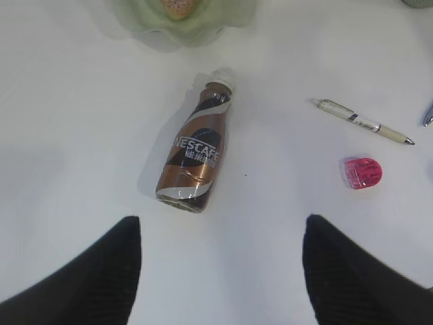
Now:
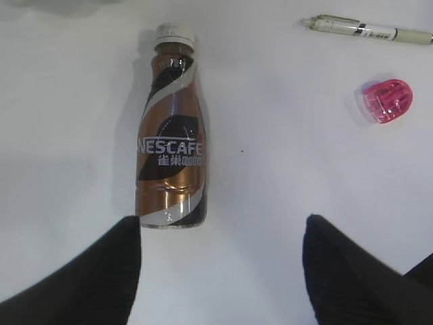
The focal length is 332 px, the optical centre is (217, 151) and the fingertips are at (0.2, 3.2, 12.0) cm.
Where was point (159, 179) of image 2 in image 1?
[182, 166]
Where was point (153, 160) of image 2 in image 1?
[183, 152]
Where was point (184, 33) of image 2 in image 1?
[229, 80]
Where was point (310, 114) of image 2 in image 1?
[302, 166]
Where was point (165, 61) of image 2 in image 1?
[211, 93]
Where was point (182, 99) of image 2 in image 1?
[215, 120]
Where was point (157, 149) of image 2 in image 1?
[188, 146]
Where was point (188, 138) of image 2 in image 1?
[211, 146]
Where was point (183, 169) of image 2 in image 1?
[202, 165]
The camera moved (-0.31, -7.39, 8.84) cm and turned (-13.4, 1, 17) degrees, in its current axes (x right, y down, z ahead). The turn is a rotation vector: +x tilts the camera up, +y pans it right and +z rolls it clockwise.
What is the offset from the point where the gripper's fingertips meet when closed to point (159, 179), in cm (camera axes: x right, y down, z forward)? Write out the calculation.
In image 1: (182, 166)
Lens distortion: small
With the camera's turn undone = (182, 166) rotated by (13.4, -1, -17) degrees = (170, 99)
Shift in y = 99 - 179 = -80 px
Pixels from centre = 99 - 151 = -52 px
Depth = (focal length * move down - pixels from centre * move ahead) / shift = (332 * (-7.39) - (-52) * 8.84) / (-80) = (-2453.48 - (-459.68)) / (-80) = -1993.8 / (-80) = 24.9 cm
Right of the camera = (x - centre x) * depth / focal length = (159 - 217) * 24.9 / 332 = -4.3 cm
Down from the camera = (y - centre y) * depth / focal length = (179 - 151) * 24.9 / 332 = 2.1 cm
Offset = (right, down, depth) - fingertips = (-4.3, 2.1, 24.9) - (0.2, 3.2, 12.0) = (-4.5, -1.1, 12.9) cm
If I closed now, would that point be between the fingertips? no
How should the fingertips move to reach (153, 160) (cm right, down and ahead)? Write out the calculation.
In image 1: (183, 152)
Lens distortion: small
With the camera's turn undone = (183, 152) rotated by (13.4, -1, -17) degrees = (166, 85)
Shift in y = 85 - 160 = -75 px
Pixels from centre = 85 - 151 = -66 px
Depth = (focal length * move down - pixels from centre * move ahead) / shift = (332 * (-7.39) - (-66) * 8.84) / (-75) = (-2453.48 - (-583.44)) / (-75) = -1870.04 / (-75) = 24.9 cm
Right of the camera = (x - centre x) * depth / focal length = (153 - 217) * 24.9 / 332 = -4.8 cm
Down from the camera = (y - centre y) * depth / focal length = (160 - 151) * 24.9 / 332 = 0.7 cm
Offset = (right, down, depth) - fingertips = (-4.8, 0.7, 24.9) - (0.2, 3.2, 12.0) = (-5.0, -2.5, 12.9) cm
If I closed now, would that point be between the fingertips? no
